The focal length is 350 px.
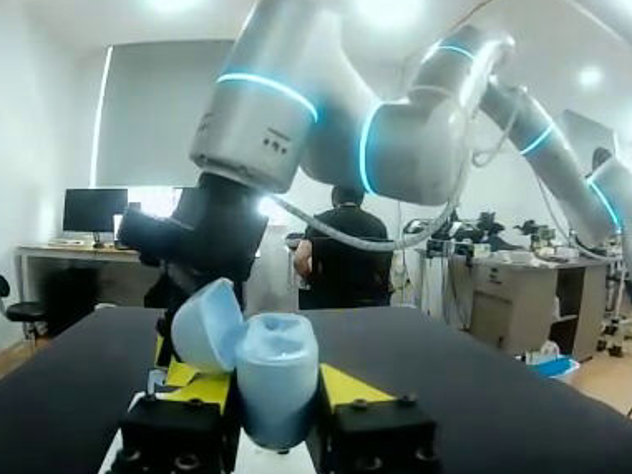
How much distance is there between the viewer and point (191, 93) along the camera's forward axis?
100.75 inches

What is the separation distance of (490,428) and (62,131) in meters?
3.133

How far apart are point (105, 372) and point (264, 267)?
91.36 inches

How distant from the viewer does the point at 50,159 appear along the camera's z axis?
209.2cm

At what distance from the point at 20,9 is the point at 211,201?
264.0cm

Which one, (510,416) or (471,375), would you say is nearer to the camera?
(510,416)

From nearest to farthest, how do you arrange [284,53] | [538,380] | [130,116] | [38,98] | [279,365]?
[279,365], [284,53], [538,380], [38,98], [130,116]

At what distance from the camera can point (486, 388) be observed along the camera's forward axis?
0.348 m

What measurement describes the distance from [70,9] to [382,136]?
274.4cm

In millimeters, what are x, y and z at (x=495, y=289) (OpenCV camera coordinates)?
(978, 279, 1705)

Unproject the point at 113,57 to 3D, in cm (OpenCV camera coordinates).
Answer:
(-174.3, -161.5, 240.7)

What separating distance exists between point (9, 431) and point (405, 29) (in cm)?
308.2

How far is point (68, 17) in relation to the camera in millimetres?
1738

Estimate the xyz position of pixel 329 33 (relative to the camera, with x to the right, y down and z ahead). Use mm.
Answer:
(16, -183, 278)

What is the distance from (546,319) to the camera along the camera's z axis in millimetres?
1529

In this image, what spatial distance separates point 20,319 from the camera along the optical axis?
1.311 meters

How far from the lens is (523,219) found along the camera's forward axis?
10.093ft

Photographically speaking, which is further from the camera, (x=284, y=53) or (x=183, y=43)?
(x=183, y=43)

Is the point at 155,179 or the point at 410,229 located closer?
the point at 410,229

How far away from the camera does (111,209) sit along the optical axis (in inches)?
86.29

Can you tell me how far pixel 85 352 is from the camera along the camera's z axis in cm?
38.6

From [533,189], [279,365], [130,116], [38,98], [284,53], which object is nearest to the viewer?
[279,365]

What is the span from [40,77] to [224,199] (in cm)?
272.7
